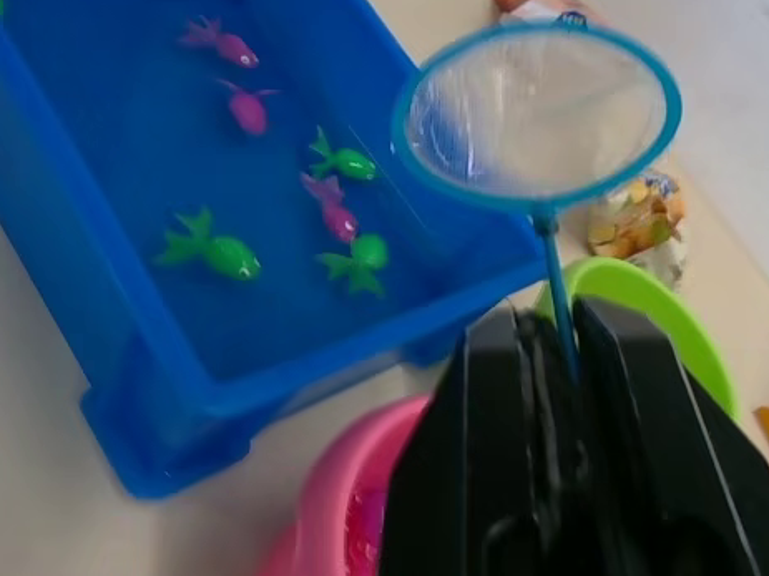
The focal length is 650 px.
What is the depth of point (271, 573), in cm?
22.5
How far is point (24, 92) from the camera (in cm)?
19.8
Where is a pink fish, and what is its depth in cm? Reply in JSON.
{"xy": [228, 43], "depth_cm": 34.5}
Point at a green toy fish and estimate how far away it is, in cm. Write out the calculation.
Position in the image: (369, 251)
Edges: (317, 258), (382, 266)
Size in pixels = √((382 - 317)² + (266 - 258)²) = 65 px
True size ≈ 3.2 cm
Distance = focal length × true size / size in pixels = 650 × 3.2 / 65 = 32.0 cm
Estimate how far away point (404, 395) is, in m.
0.293
